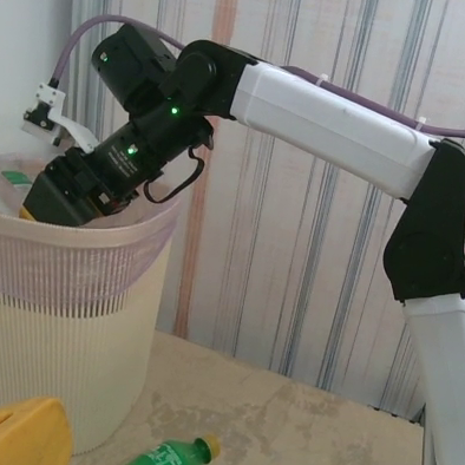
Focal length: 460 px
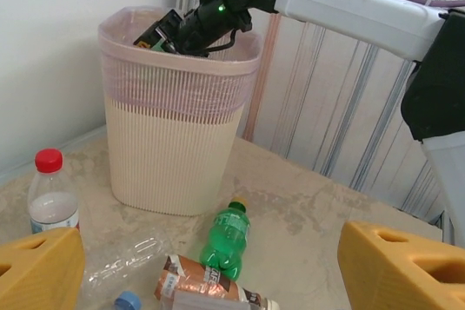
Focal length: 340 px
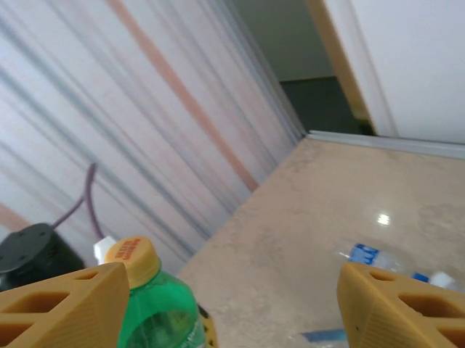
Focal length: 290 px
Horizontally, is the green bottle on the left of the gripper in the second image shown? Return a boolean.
false
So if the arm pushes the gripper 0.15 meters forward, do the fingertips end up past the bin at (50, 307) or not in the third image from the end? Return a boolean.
false
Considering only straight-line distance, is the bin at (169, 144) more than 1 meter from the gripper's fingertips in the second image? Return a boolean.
false
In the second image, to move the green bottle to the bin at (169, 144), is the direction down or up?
up
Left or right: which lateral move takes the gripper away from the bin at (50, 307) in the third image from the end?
right
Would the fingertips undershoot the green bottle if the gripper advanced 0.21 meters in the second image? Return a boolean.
true
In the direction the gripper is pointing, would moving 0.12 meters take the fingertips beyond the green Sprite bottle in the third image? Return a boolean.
true
